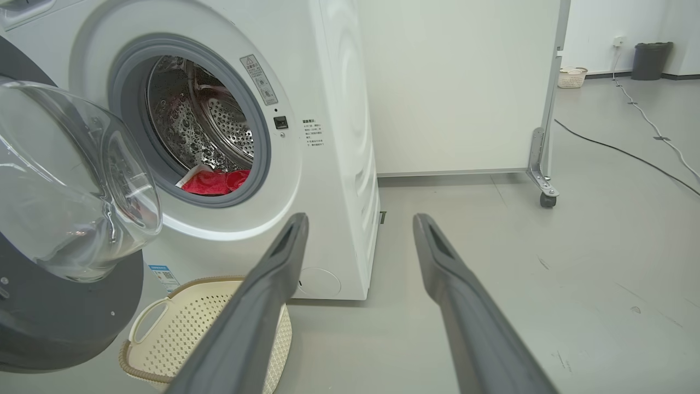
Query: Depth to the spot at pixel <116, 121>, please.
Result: About 41.1 cm.
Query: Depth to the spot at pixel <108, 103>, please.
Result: About 47.8 cm.
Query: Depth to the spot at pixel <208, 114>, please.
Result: About 73.0 cm.
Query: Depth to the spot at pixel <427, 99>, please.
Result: About 89.6 cm.
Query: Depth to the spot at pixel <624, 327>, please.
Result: About 48.4 cm.
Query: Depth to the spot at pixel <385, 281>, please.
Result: About 69.0 cm.
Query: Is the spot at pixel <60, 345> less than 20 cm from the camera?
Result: No.
